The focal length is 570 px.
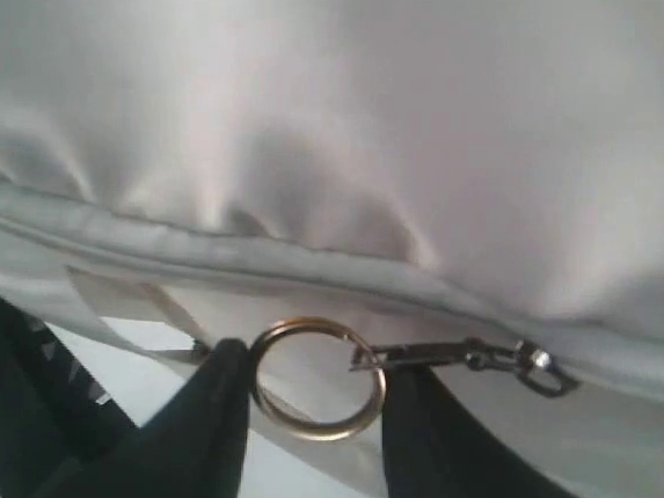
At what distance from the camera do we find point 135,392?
0.345m

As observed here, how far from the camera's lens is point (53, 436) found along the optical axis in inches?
16.34

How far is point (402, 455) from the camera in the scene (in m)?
0.079

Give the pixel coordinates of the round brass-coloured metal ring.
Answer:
(298, 323)

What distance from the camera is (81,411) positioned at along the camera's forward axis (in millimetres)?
401

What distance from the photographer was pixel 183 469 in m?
0.071

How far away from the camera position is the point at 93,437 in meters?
0.391
